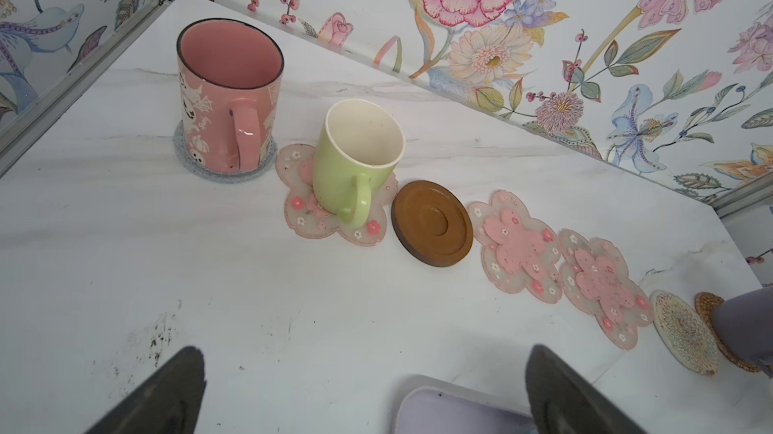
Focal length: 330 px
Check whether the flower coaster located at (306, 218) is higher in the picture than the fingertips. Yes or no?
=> Yes
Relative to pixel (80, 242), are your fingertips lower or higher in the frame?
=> Lower
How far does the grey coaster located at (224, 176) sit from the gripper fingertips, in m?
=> 0.308m
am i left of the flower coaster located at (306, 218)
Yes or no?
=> No
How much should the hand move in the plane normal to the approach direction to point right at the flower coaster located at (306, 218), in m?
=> Left 0.061m; down 0.114m
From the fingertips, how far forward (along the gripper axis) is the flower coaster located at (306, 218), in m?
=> 0.249m
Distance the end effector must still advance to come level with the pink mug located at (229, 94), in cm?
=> 20.7cm
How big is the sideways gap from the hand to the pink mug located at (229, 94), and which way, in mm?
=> Left 106mm
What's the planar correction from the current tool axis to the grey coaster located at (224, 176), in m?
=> Left 0.147m; down 0.072m
